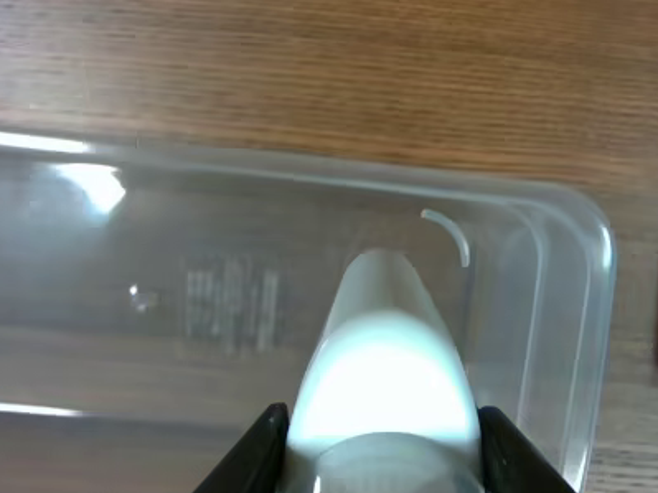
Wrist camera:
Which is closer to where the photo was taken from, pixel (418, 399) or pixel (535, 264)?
pixel (418, 399)
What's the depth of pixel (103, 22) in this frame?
23.0 centimetres
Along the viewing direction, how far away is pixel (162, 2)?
22.7 centimetres
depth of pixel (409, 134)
22.6 centimetres
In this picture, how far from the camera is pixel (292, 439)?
8.5 centimetres
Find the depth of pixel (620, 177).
22.1 centimetres
